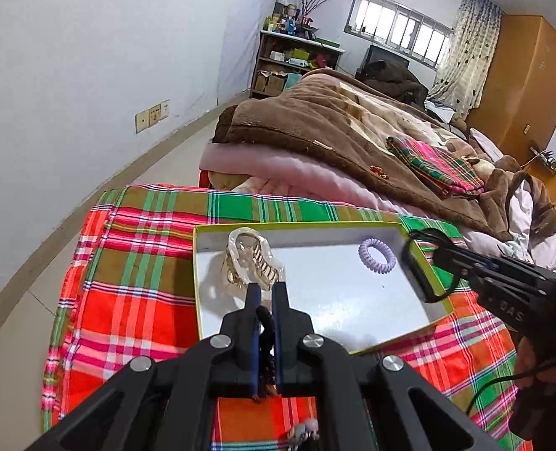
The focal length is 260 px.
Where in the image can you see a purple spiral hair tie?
(376, 256)

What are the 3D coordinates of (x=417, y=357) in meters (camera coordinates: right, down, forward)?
(0.158, 0.147, 0.231)

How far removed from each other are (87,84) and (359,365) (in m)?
0.971

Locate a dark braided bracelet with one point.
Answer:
[267, 327]

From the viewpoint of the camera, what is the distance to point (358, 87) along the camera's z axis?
5.052ft

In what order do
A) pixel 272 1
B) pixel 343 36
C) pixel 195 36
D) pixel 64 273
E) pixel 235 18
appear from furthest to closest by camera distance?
pixel 343 36 > pixel 272 1 > pixel 235 18 > pixel 195 36 > pixel 64 273

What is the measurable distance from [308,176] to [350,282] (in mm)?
261

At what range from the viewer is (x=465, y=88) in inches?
71.33

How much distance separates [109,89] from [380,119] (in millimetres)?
1030

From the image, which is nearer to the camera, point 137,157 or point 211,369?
point 211,369

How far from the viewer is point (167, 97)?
42.50 inches

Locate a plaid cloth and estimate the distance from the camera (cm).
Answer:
[134, 313], 19.7 cm

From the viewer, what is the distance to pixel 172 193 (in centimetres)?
32.2

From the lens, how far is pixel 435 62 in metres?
1.886

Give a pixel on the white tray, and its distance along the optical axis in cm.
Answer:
(353, 304), 26.6 cm

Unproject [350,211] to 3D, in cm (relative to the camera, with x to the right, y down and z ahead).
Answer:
(11.0, -2.0, 38.1)

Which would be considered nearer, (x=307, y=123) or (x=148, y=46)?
(x=307, y=123)

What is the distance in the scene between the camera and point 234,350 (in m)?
0.078

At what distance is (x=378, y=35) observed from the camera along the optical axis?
192.0 cm

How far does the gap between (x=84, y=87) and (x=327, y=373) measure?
3.150ft

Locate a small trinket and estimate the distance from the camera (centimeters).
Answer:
(305, 439), 14.7 centimeters

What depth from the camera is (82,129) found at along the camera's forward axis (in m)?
0.655
